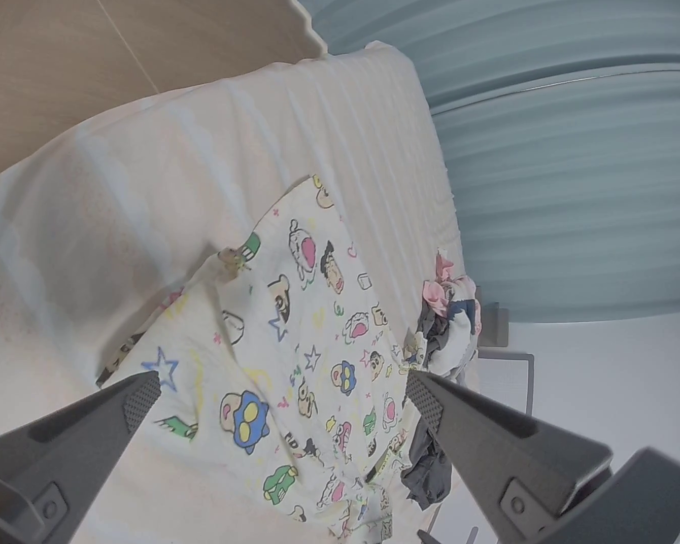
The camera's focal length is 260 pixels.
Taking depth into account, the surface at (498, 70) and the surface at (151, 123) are 1.43 meters apart.
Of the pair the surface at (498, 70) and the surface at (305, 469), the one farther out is the surface at (498, 70).
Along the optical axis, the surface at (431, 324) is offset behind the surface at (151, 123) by 0.49 meters.
